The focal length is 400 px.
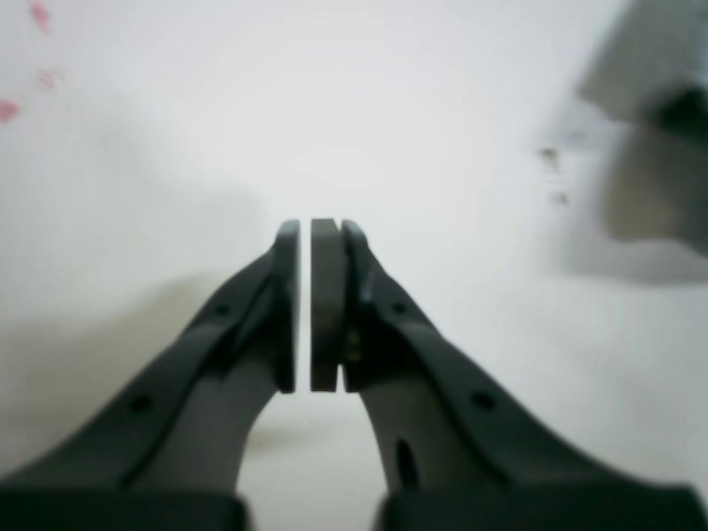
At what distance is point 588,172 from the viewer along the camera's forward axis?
16.2 centimetres

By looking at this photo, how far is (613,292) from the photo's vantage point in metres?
0.16

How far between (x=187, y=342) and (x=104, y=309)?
0.25m

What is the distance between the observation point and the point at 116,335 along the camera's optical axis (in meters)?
0.27

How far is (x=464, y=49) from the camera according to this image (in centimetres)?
17.2

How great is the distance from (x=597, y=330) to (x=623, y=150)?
0.227 feet

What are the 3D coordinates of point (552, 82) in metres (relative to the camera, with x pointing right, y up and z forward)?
(0.076, 0.071, 0.163)

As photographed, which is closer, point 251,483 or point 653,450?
point 653,450

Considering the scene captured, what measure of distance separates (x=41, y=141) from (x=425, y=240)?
0.29 metres

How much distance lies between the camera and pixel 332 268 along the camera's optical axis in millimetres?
93

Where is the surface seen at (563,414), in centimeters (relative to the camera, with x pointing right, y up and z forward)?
(8.7, -6.2, 17.4)

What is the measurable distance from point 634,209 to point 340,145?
0.403 ft

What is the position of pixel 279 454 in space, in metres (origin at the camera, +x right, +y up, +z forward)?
(-0.043, -0.109, 0.226)

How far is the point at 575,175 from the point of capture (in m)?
0.16

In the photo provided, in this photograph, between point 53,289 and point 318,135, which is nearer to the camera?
point 318,135

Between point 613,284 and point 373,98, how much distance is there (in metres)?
0.13

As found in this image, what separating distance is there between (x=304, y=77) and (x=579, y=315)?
16.4 cm

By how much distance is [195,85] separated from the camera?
0.728ft

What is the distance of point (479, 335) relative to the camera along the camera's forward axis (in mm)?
183

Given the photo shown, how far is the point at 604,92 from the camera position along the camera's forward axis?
0.16m

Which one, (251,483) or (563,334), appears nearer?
(563,334)
